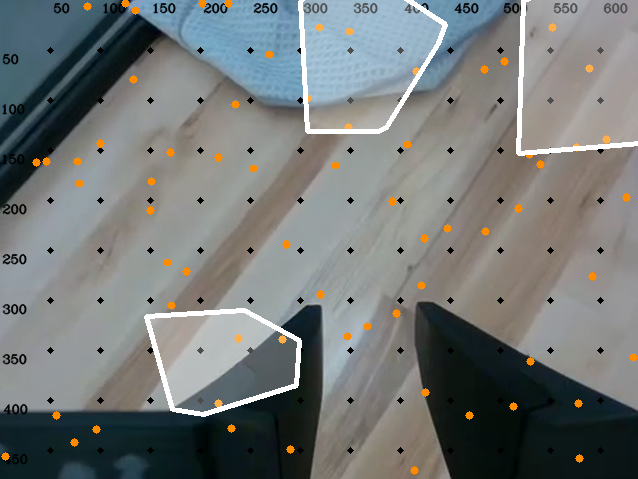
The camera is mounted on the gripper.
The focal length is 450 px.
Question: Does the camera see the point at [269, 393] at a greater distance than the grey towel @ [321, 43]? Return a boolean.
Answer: false

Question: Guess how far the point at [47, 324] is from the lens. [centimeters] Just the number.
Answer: 33.3

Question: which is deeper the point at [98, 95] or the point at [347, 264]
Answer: point at [98, 95]

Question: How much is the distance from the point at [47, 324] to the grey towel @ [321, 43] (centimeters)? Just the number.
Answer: 30.7

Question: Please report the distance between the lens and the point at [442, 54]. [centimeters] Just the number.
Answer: 34.6

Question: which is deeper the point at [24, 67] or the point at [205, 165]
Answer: point at [24, 67]

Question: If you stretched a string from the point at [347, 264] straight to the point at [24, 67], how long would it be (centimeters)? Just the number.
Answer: 209.6

